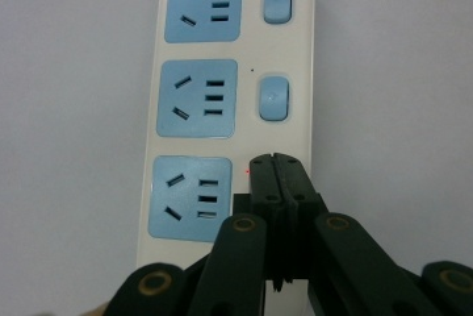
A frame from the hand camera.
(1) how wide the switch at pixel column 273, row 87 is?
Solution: That'd be about 0.5 inches.
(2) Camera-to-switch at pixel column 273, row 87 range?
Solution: 4.6 inches, roughly.
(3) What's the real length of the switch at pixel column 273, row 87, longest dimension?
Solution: My estimate is 0.7 inches.
